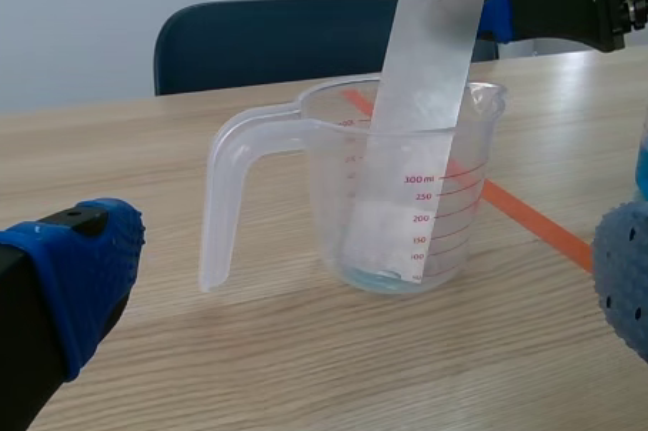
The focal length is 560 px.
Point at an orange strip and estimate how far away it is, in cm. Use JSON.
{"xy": [568, 244], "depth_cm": 31.0}
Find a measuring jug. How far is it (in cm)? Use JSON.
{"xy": [327, 124], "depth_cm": 22.4}
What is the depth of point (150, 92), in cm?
145.0
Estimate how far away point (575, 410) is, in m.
0.206
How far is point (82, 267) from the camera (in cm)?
9.5
